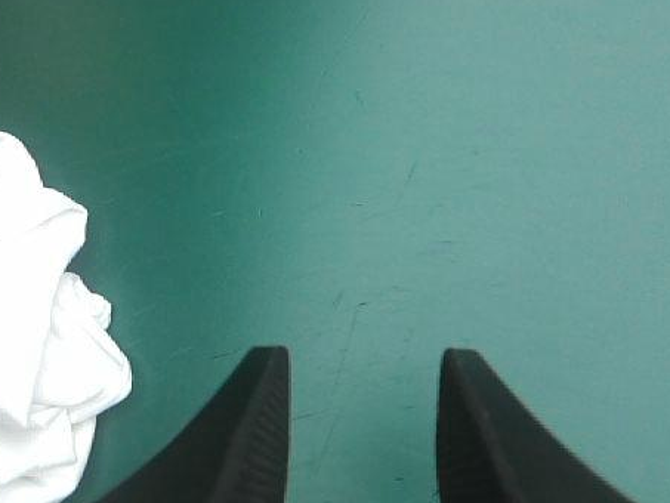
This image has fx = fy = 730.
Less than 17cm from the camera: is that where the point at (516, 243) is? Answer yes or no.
no
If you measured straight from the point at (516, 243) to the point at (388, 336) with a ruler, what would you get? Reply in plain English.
The straight-line distance between the point at (516, 243) and the point at (388, 336) is 8.6cm.
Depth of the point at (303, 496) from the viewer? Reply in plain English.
The point at (303, 496) appears at a camera distance of 37.3cm.
